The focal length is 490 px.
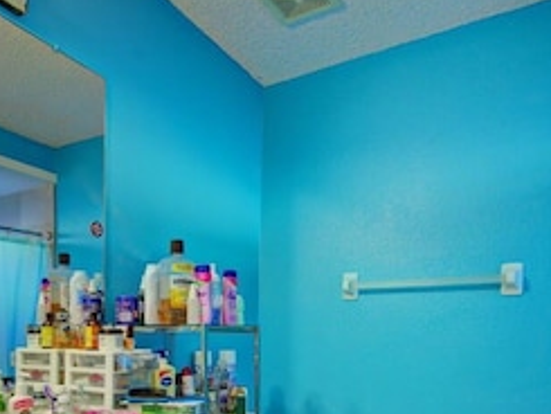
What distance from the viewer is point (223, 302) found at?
1.64 metres

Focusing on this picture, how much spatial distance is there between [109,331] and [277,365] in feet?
3.85

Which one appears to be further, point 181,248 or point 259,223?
point 259,223

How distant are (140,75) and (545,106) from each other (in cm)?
148

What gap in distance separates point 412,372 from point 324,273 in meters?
0.55

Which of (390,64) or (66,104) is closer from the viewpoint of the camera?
(66,104)

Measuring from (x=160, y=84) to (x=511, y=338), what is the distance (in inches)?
63.5

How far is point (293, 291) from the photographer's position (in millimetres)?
2322

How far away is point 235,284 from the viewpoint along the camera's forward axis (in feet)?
5.68

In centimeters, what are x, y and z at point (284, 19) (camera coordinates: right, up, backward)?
(-2, 69, -216)

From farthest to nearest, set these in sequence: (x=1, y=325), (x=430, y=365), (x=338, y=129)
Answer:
(x=338, y=129), (x=430, y=365), (x=1, y=325)

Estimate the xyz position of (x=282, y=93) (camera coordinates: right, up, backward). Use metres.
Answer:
(-0.02, 0.50, -2.58)

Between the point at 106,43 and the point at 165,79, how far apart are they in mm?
302

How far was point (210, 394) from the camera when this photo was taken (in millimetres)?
1517

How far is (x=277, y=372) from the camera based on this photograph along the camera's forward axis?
2264mm

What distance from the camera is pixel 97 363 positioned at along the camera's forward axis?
124 centimetres

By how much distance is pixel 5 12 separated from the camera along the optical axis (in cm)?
131

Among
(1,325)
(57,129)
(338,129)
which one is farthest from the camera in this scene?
(338,129)

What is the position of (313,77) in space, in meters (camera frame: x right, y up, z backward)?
(0.12, 0.55, -2.53)

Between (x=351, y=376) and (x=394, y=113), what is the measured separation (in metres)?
1.14

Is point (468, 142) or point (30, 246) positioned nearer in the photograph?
point (30, 246)

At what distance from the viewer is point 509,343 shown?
1.99 metres

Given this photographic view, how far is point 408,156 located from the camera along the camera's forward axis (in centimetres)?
229
